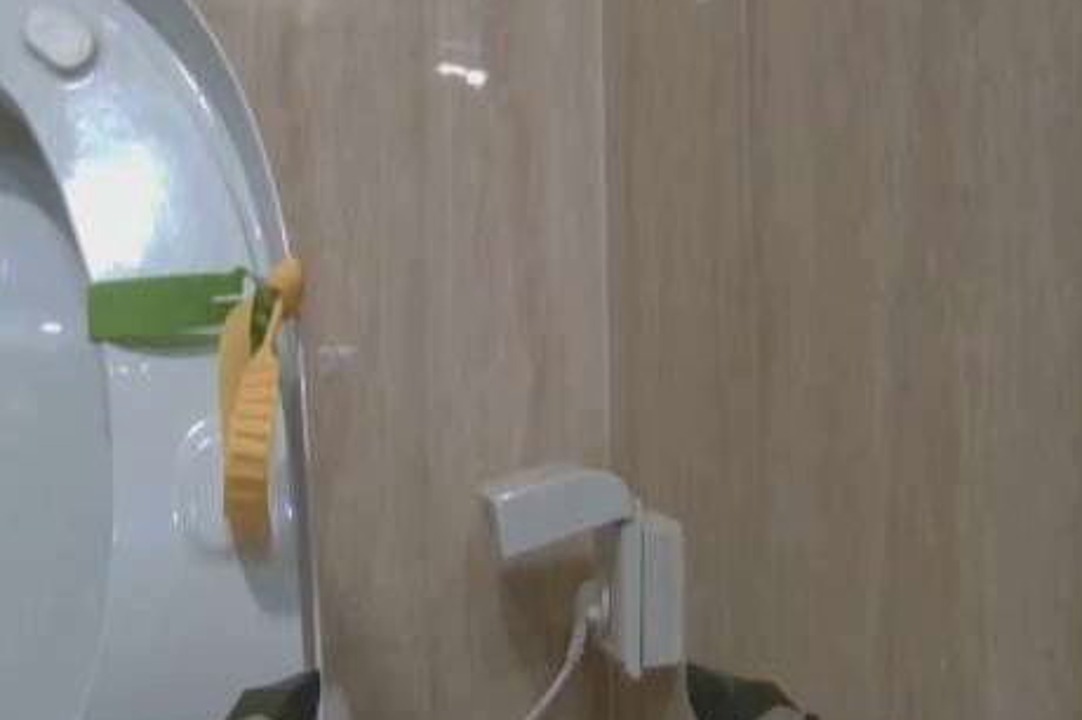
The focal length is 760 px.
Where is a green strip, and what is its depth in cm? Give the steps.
Pixel: (175, 307)
Endpoints: (87, 318), (234, 304)
Size in pixels = sqrt((234 - 87)^2 + (318 - 304)^2) = 148 px
True size ≈ 6.8 cm
Depth = focal length * true size / size in pixels = 760 * 6.8 / 148 = 34.9 cm
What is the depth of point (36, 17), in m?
0.383
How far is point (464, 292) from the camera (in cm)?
69.2
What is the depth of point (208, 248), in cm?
36.5
